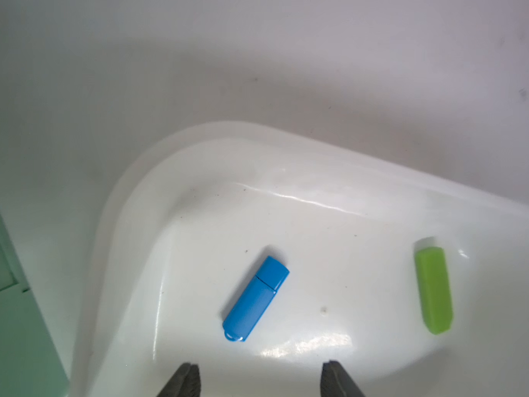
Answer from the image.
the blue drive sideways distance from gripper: Left: 4 millimeters.
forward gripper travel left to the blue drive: 62 millimeters.
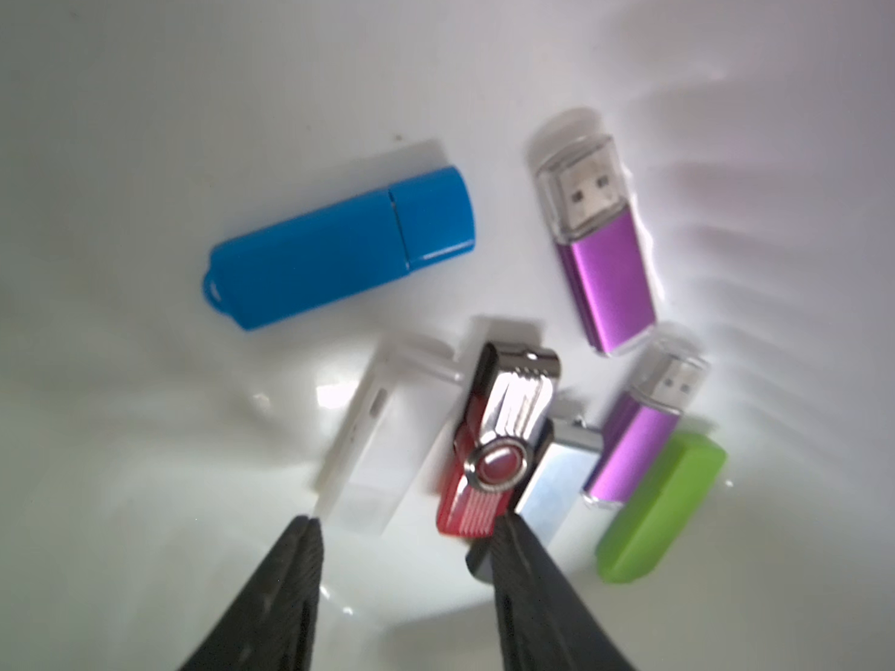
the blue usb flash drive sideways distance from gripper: Left: 16 millimeters.
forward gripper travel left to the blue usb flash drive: 13 millimeters.
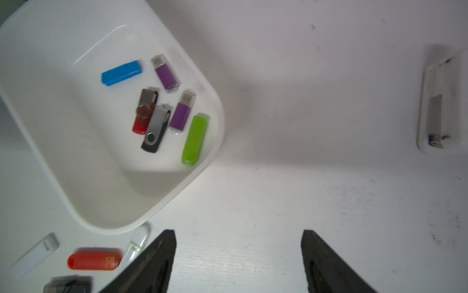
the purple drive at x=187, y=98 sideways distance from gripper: Left: 61 millimeters.
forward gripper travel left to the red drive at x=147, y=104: 143 millimeters.
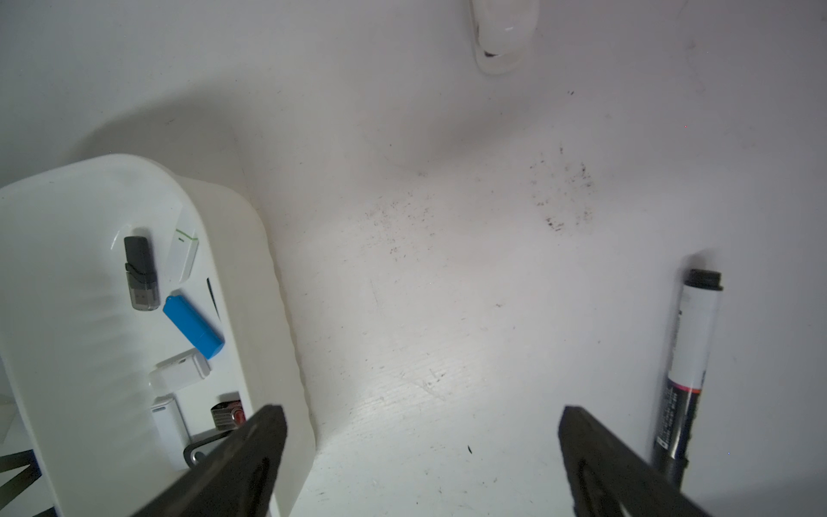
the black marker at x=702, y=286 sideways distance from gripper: Right: 161 millimeters.
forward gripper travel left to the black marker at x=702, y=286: 78 millimeters.
